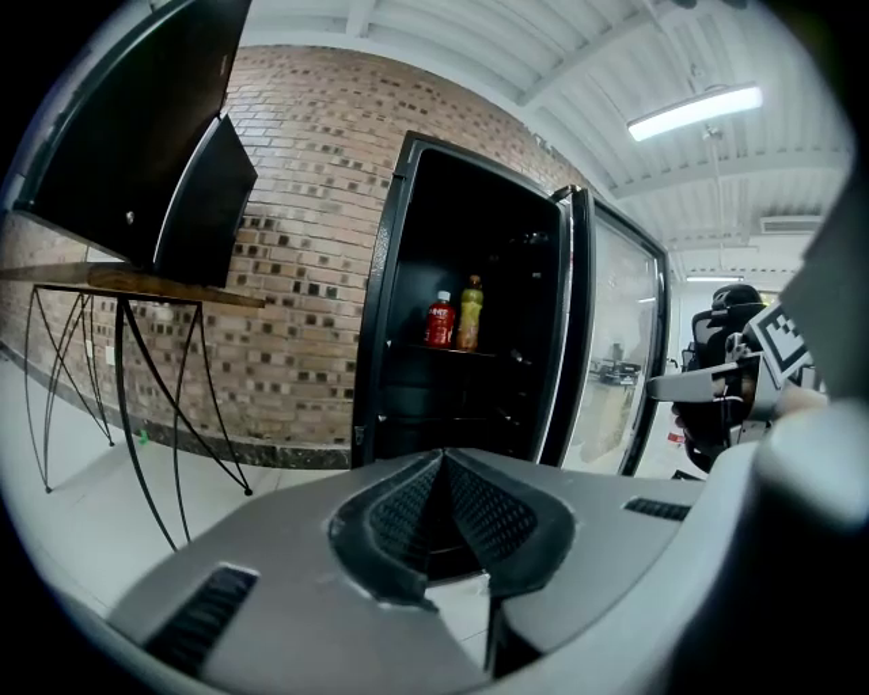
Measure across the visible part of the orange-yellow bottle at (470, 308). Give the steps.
Physical size ~ 22.8 cm
Opposite edges: (466, 351), (475, 274)
Size in pixels = sqrt((475 - 466)**2 + (351 - 274)**2) = 78 px
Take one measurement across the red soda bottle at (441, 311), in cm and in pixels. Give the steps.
Physical size ~ 14.8 cm
Opposite edges: (437, 347), (444, 290)
Size in pixels = sqrt((444 - 437)**2 + (347 - 290)**2) = 57 px
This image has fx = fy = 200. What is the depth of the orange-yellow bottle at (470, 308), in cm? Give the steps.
Depth = focal length * physical size / size in pixels = 200 * 22.8 / 78 = 58.5 cm
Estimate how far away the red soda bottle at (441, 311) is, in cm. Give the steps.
Depth = focal length * physical size / size in pixels = 200 * 14.8 / 57 = 51.9 cm
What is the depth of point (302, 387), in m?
0.789
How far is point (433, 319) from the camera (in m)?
0.499
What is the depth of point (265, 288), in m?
0.689
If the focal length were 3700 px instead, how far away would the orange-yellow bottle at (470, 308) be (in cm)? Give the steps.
Depth = focal length * physical size / size in pixels = 3700 * 22.8 / 78 = 1081.5 cm
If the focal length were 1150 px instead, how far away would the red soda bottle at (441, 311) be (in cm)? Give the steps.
Depth = focal length * physical size / size in pixels = 1150 * 14.8 / 57 = 298.6 cm
